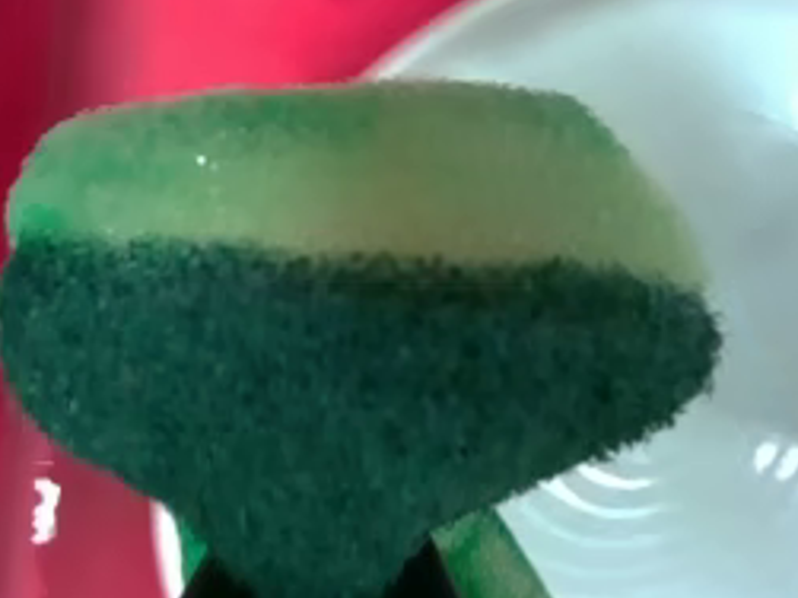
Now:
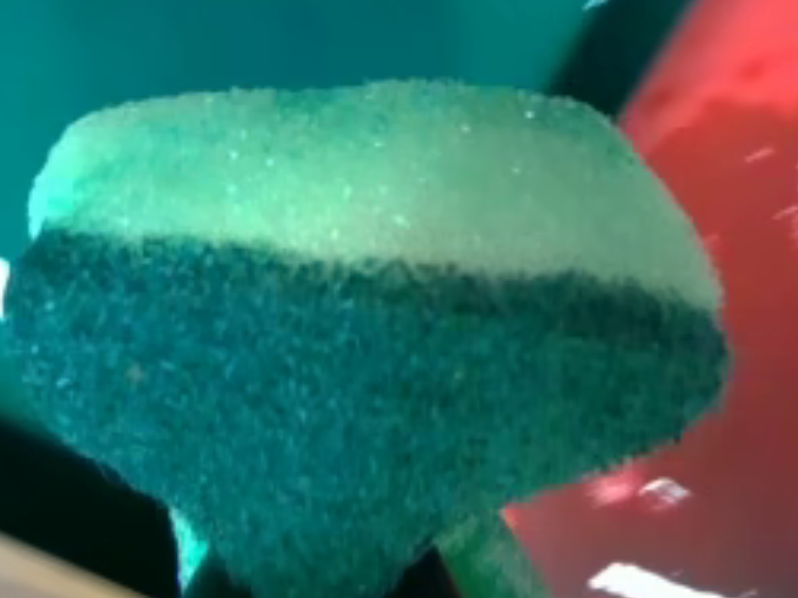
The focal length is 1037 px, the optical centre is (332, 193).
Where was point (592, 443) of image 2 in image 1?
on the gripper
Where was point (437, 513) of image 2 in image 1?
on the gripper
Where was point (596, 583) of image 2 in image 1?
out of view
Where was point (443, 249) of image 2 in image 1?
moved
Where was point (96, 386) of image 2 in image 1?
on the gripper
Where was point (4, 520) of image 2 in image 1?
out of view
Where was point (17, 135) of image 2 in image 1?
out of view
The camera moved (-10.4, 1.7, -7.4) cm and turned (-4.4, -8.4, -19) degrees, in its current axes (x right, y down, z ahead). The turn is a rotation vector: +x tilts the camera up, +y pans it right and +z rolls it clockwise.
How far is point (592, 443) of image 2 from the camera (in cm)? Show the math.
Same point in image 1: it moves with the camera, so can't triangulate
Estimated depth ≈ 7.1 cm
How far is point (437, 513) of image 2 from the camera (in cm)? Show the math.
Same point in image 1: it moves with the camera, so can't triangulate
Estimated depth ≈ 7.2 cm
